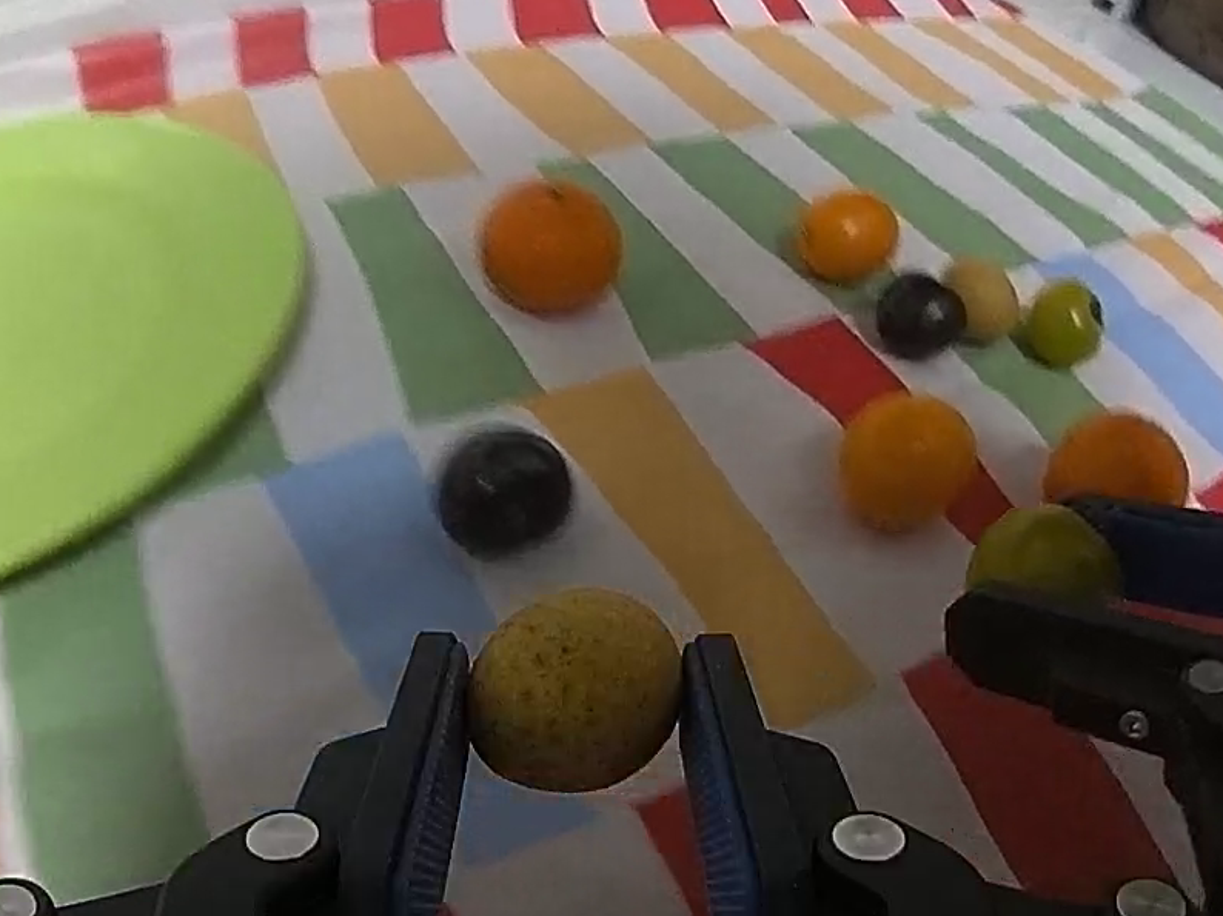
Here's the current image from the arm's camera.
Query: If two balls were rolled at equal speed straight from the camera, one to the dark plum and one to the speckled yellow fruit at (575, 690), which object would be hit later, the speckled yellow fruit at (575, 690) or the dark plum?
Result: the dark plum
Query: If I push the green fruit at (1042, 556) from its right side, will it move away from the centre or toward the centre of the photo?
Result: toward the centre
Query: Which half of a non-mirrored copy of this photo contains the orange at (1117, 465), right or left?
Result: right
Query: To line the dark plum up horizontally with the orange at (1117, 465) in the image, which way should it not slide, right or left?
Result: left
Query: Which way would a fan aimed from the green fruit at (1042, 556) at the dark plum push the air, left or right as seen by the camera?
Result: left
